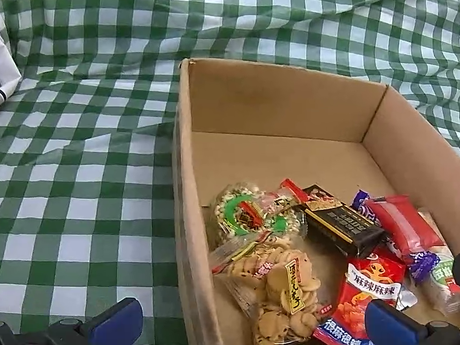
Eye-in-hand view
Toward the dark brown cracker packet at (x=355, y=234): must the green checked cloth at (x=46, y=220) shift left or right in the frame?
Right.
Horizontal direction for moving the red spicy-strip snack packet at (x=370, y=278) to the green checked cloth at (x=46, y=220)? (left/right)
Left.
In the photo, compared with the red spicy-strip snack packet at (x=370, y=278), is the green checked cloth at (x=46, y=220) down or up?
Up.
